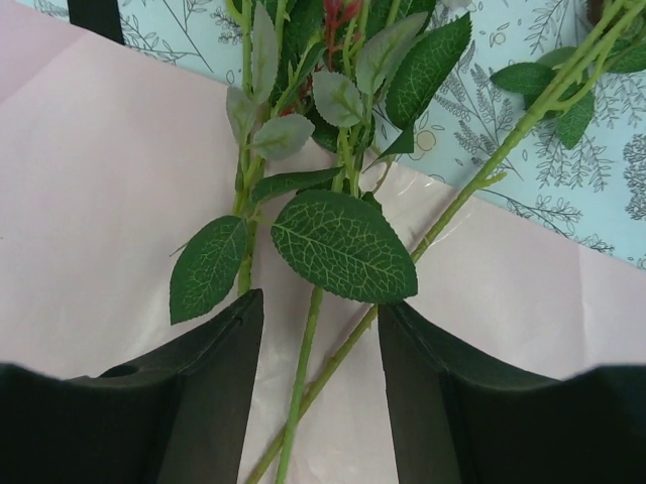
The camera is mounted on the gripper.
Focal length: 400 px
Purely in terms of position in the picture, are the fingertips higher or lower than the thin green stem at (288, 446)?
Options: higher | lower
higher

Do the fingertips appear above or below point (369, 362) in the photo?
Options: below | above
above

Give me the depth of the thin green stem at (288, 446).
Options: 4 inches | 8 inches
8 inches

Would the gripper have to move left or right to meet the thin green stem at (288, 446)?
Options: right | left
left

